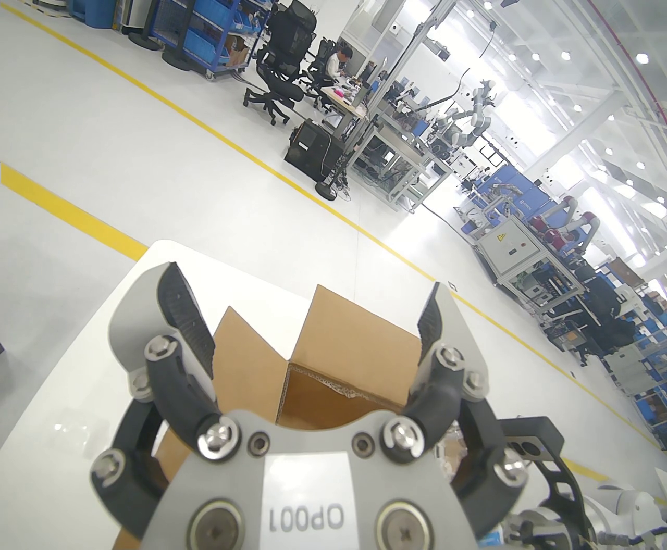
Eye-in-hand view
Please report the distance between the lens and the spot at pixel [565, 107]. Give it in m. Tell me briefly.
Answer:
About 5.43 meters.
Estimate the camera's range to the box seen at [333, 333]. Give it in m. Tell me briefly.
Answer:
Around 0.37 meters.
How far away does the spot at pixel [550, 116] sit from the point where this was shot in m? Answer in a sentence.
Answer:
The camera is 5.56 meters from the spot at pixel [550, 116].
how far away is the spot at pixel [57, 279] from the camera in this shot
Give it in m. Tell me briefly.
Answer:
About 0.95 meters.
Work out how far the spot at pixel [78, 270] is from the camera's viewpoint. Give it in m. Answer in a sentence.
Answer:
I'd say 1.02 meters.
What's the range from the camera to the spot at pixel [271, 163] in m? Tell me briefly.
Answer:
2.50 meters, roughly.
